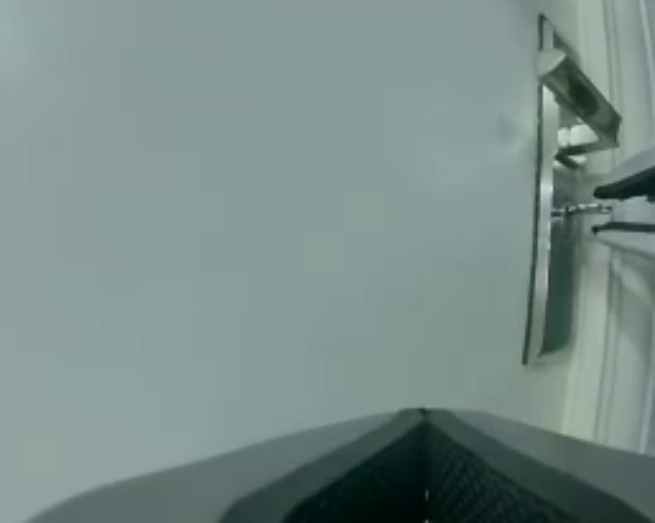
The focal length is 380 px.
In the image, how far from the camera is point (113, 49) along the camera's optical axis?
150mm

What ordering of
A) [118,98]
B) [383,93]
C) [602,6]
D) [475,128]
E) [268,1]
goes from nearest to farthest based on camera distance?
[118,98], [268,1], [383,93], [475,128], [602,6]

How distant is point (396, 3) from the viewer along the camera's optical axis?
0.700 feet

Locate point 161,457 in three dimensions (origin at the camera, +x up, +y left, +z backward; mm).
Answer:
(-87, 76, -167)

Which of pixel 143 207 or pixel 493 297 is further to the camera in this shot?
pixel 493 297

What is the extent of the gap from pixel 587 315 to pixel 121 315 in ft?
1.155

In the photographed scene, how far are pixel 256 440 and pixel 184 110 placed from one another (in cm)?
15.5

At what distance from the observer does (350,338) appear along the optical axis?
0.683 ft

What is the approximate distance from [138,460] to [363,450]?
0.412ft

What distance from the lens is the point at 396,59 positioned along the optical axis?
21.5cm

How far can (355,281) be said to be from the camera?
20.9 cm

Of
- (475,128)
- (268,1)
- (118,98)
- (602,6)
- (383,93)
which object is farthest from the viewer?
(602,6)

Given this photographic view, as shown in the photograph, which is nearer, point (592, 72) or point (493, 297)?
point (493, 297)

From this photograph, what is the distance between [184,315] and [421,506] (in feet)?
0.396

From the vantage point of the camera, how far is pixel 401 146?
0.220m

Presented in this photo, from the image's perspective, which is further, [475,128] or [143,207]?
[475,128]

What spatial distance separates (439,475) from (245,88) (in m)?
0.177

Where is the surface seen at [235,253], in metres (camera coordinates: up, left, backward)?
(0.003, 0.042, -0.180)

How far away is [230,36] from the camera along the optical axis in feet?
0.563

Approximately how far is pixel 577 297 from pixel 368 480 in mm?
309

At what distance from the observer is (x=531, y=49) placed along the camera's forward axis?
281 millimetres

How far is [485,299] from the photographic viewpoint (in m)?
0.256

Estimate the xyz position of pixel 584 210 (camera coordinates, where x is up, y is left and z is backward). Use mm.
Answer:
(43, -226, -287)
